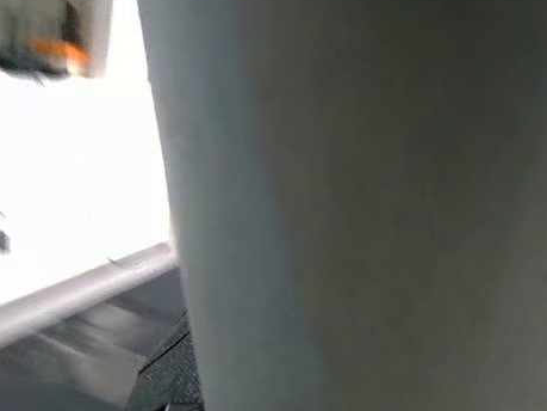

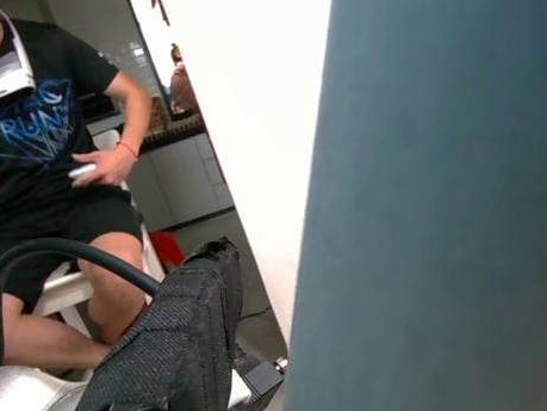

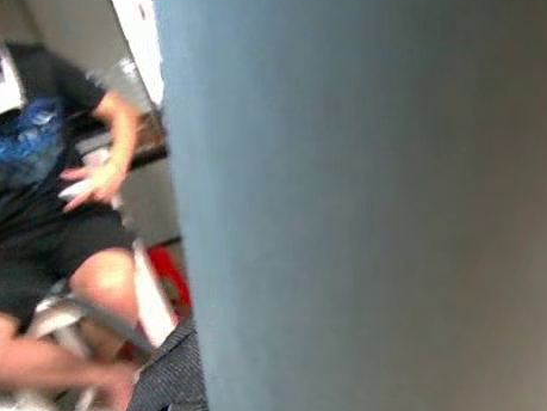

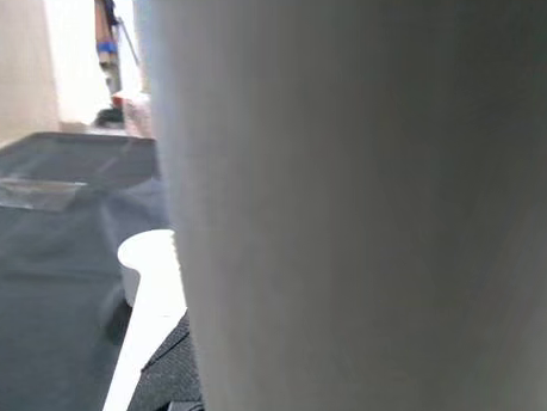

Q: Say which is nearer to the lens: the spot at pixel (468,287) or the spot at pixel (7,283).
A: the spot at pixel (468,287)
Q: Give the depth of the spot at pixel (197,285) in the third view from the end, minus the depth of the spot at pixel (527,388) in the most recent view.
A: 1.4 inches
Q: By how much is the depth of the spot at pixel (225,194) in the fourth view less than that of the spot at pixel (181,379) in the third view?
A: 1.0 inches
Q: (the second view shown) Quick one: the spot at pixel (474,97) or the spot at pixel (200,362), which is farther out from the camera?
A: the spot at pixel (200,362)
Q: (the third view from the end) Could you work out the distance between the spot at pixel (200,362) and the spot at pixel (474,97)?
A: 2.1 inches
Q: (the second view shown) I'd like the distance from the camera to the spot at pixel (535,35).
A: 1.8 inches
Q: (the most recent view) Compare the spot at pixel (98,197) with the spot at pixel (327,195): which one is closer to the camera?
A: the spot at pixel (327,195)
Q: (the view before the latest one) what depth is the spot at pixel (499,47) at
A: 1.5 inches
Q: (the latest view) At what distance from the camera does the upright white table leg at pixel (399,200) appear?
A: 1.6 inches
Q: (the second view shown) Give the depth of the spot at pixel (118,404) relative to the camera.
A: 2.5 inches
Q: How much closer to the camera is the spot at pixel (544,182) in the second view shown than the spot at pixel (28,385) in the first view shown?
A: 13.2 inches
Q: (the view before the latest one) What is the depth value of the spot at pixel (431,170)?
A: 1.6 inches
